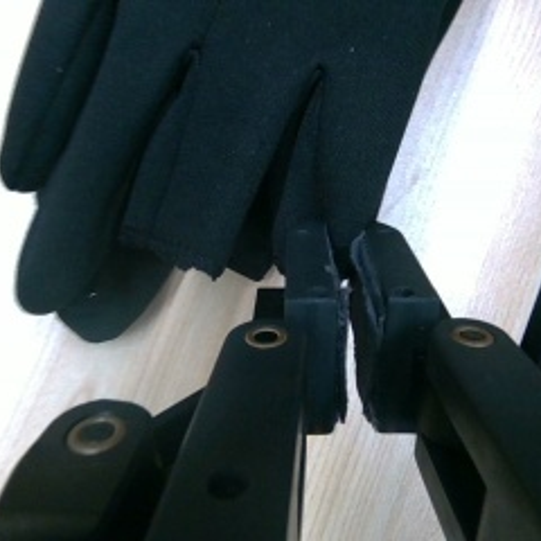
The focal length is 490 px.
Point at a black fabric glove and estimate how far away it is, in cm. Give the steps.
Location: (208, 116)
Endpoints: (1, 165), (391, 165)
Span in pixels = 391 - 1 = 390 px
Real span: about 10.4 cm
Depth = focal length * real span / span in pixels = 490 * 10.4 / 390 = 13.1 cm
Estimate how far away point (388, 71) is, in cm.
12.9
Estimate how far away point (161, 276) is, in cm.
14.4
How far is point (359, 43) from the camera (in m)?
0.130
